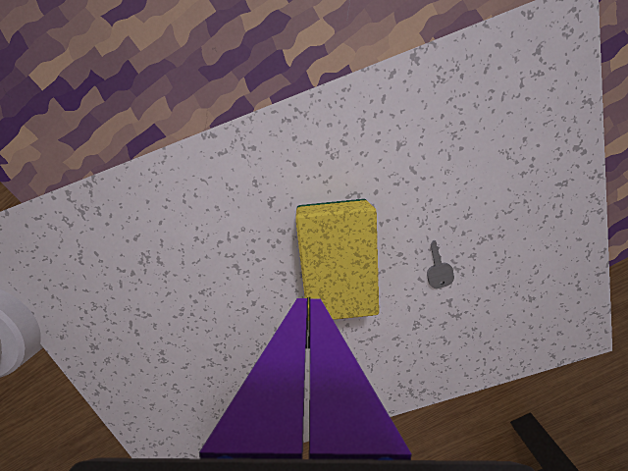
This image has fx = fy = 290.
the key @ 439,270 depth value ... 269 millimetres
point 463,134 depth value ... 236 millimetres
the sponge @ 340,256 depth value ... 226 millimetres
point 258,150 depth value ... 234 millimetres
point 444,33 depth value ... 214 millimetres
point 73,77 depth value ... 214 millimetres
